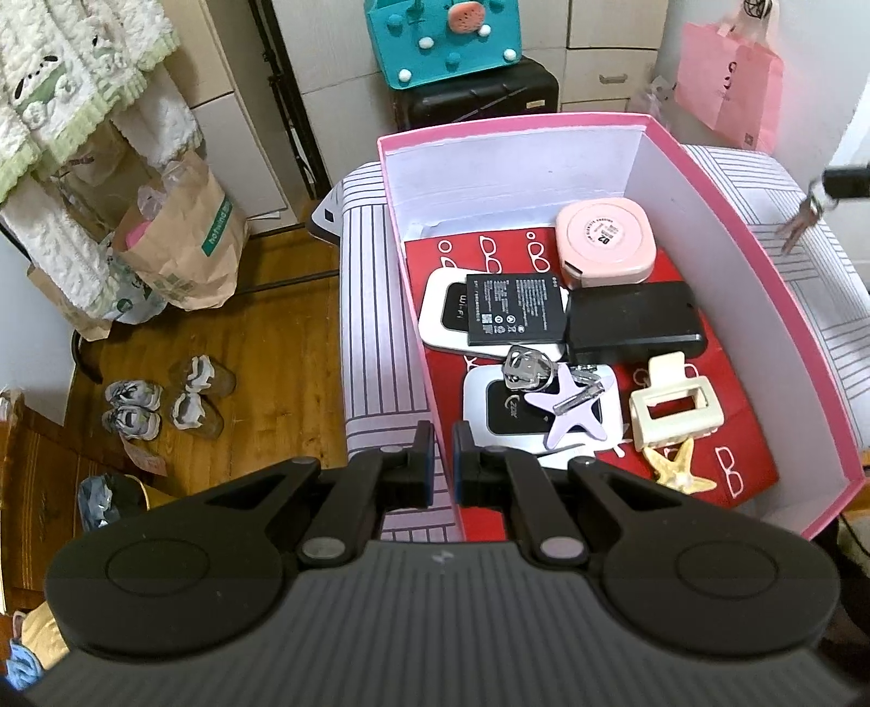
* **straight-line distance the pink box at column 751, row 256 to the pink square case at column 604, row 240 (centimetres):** 11
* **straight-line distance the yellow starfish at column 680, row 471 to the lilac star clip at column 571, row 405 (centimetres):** 8
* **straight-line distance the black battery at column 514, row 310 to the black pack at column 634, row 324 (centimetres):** 8
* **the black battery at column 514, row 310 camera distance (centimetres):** 26
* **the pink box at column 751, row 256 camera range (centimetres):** 19
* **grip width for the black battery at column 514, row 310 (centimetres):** 6
